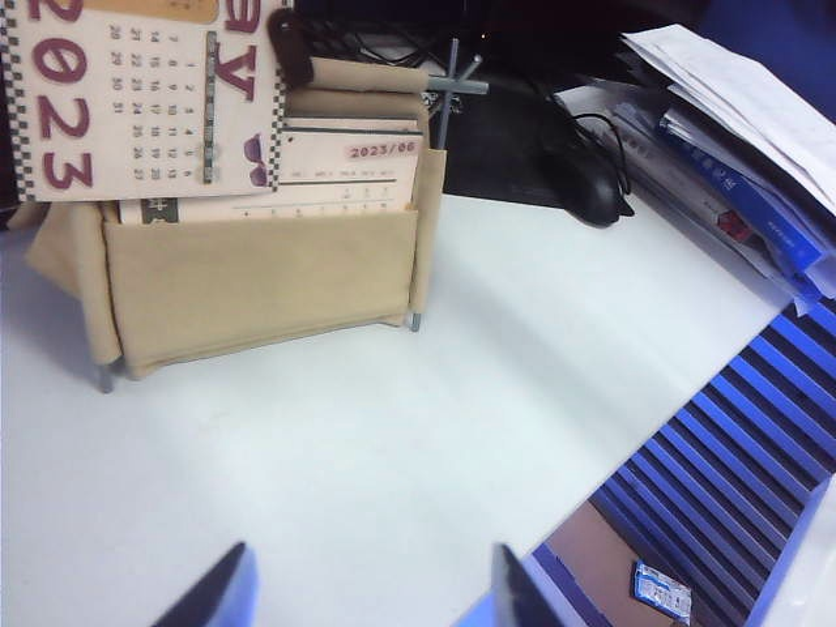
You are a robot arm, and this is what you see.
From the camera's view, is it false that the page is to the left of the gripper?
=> no
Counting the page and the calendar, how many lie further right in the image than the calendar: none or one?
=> none
